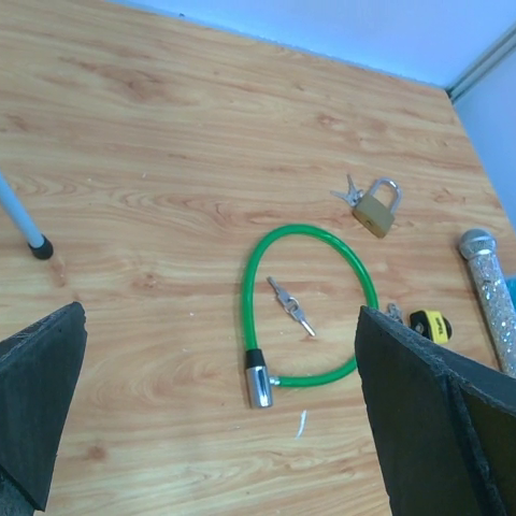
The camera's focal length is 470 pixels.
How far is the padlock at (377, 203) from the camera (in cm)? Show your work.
Physical span: about 5.1 cm
Edges: (365, 194), (393, 215)
Span in pixels = sqrt((393 - 365)^2 + (215 - 194)^2) = 35 px
Depth = focal length * physical span / span in pixels = 470 * 5.1 / 35 = 68.5 cm
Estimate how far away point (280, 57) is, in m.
0.76
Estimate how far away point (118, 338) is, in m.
0.44
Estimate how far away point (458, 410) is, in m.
0.09
